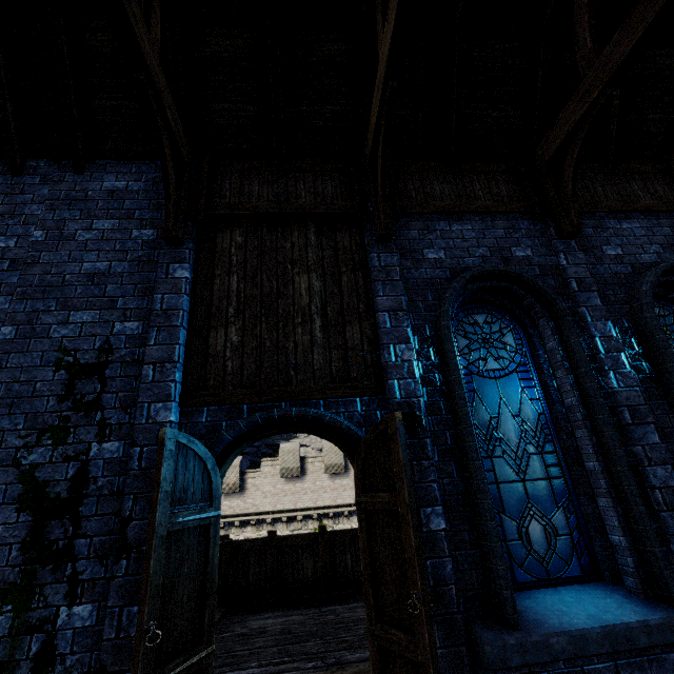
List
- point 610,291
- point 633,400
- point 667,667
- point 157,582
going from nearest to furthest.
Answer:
point 157,582 → point 667,667 → point 633,400 → point 610,291

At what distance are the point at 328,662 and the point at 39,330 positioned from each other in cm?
548

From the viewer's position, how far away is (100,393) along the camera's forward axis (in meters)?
4.01

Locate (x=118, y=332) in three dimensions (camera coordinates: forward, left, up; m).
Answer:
(4.32, 2.80, 0.06)

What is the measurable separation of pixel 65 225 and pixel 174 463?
13.1 feet

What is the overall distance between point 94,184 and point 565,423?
7736 mm

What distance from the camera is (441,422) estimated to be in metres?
4.18

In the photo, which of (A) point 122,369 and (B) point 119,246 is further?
(B) point 119,246

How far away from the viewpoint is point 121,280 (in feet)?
15.1

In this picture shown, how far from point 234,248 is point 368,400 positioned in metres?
2.97

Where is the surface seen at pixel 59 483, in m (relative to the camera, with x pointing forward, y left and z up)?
(3.61, 2.97, -1.57)

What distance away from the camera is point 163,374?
408 centimetres

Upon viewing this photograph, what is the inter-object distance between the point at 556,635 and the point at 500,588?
537mm

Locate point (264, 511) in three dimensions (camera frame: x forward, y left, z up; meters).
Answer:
(21.89, 4.69, -11.32)

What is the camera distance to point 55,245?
474 cm

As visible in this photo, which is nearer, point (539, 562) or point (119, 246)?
point (539, 562)

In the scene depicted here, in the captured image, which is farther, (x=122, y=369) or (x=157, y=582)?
(x=122, y=369)

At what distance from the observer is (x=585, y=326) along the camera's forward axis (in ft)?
15.9

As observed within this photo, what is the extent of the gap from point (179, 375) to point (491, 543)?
3.96 m

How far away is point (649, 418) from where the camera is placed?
14.2 ft

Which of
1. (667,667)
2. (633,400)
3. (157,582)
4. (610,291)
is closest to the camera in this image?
(157,582)

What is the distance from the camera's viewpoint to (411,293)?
487 centimetres

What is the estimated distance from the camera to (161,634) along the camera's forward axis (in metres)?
2.88
